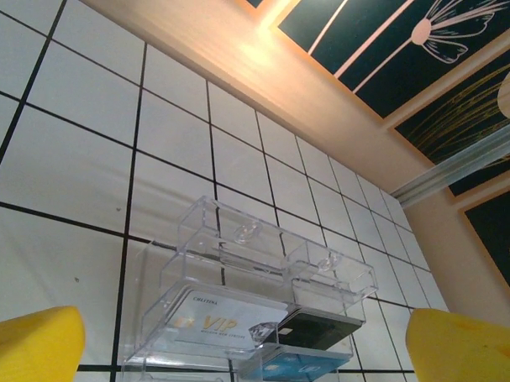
Input: Seen from the camera, is the motion left or right when the hand shifts sideways from where the white VIP card at pixel (216, 323) is to where the blue card at pixel (300, 365) is?
Output: right
Input: If the white VIP card at pixel (216, 323) and the black card at pixel (321, 329) swapped places, would the white VIP card at pixel (216, 323) end up farther right in the picture?
Output: yes
